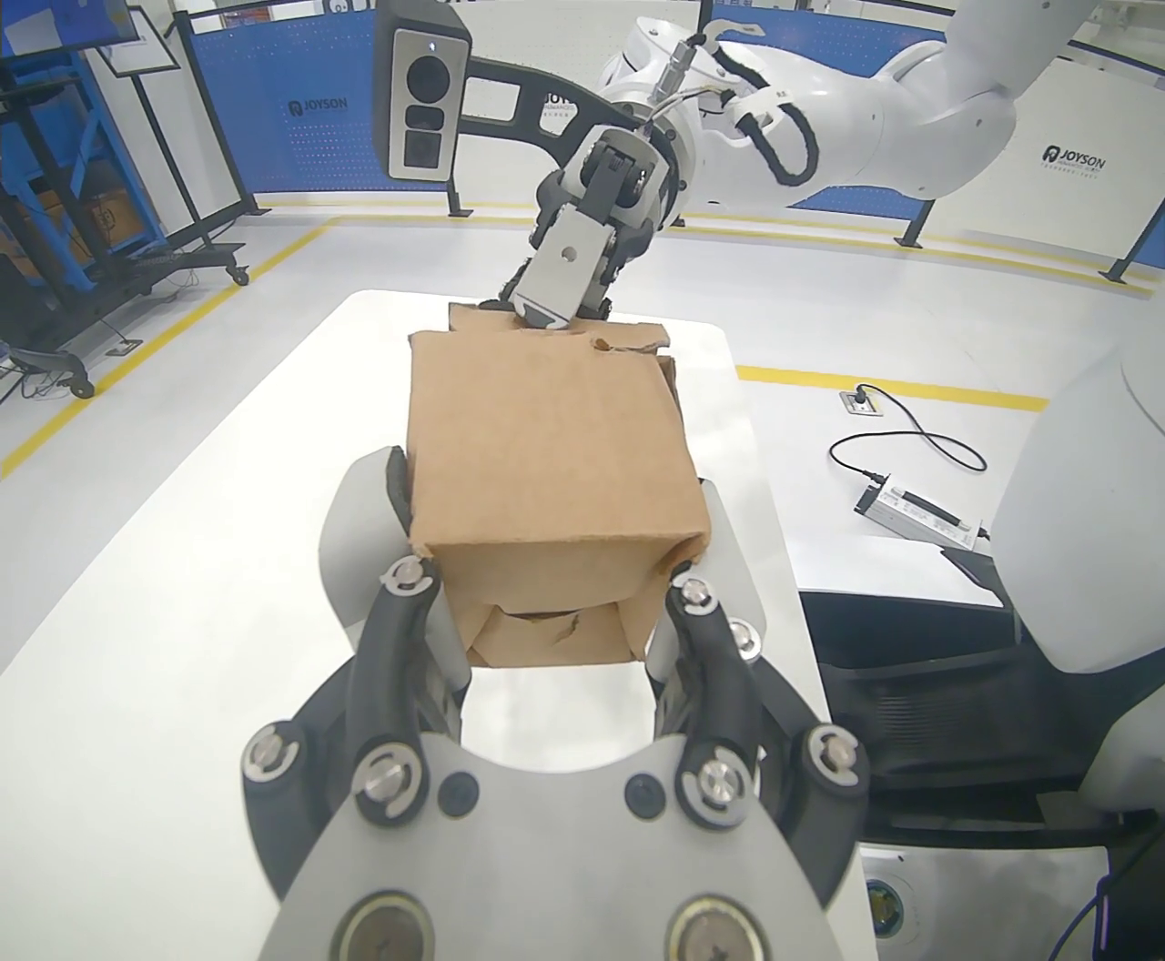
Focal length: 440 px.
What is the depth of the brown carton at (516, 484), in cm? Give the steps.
Physical size ≈ 7.3 cm
Opposite edges: (412, 488), (697, 479)
Apparent size = √((697 − 412)² + (488 − 479)²) = 285 px
Depth = focal length × physical size ÷ apparent size = 440 × 7.3 ÷ 285 = 11.3 cm
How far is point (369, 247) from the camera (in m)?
2.476
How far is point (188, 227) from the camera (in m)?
2.508
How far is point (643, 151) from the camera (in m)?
0.185
